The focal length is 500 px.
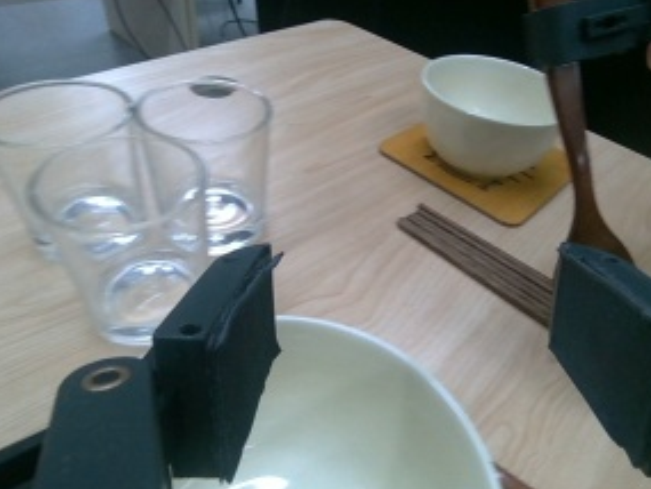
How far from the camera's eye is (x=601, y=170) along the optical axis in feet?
1.408

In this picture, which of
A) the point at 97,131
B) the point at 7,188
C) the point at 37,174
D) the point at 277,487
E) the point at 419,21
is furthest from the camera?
the point at 419,21

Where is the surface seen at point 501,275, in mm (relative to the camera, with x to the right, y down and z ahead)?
(115, 20, 315)

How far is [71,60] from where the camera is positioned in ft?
5.722

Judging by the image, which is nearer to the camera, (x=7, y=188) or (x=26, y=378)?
(x=26, y=378)

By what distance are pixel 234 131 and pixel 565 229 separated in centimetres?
25.0

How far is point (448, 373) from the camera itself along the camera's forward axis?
26.2 cm

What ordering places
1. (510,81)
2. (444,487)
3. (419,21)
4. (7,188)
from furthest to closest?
(419,21)
(510,81)
(7,188)
(444,487)

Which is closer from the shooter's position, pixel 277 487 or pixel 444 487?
pixel 444 487

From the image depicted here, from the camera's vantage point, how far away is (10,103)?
27.5 cm

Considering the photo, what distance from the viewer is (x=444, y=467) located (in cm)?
15.5

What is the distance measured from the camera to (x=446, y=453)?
15.4 centimetres

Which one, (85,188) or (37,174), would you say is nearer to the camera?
(37,174)

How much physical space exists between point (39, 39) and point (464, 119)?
1.960 meters

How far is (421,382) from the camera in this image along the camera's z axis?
0.159 meters

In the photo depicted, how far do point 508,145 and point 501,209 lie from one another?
49 millimetres

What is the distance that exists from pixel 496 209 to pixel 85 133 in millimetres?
280

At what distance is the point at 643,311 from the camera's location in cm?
6.7

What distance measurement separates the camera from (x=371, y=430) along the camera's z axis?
0.179 m

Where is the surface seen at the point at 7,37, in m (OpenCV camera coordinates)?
(-1.110, -0.727, 1.833)

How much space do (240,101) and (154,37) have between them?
1660 mm

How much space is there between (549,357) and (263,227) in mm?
197

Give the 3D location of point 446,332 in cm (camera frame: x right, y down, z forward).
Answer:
(7.1, 5.1, 28.2)
